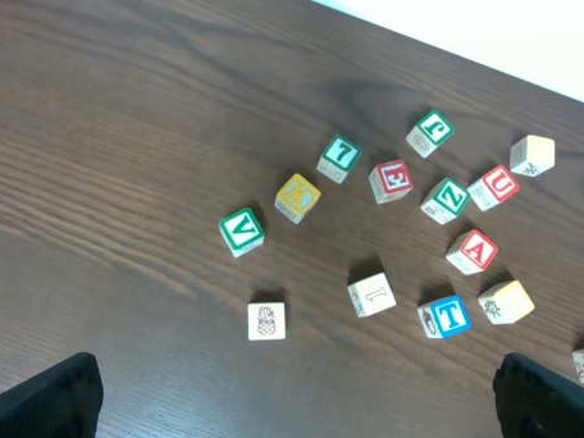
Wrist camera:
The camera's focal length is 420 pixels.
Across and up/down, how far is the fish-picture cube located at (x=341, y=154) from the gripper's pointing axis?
4.4 cm right / 3.6 cm down

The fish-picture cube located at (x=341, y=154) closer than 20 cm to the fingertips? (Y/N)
N

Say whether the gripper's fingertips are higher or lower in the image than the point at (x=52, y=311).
lower

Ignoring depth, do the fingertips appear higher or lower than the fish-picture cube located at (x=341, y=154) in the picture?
lower

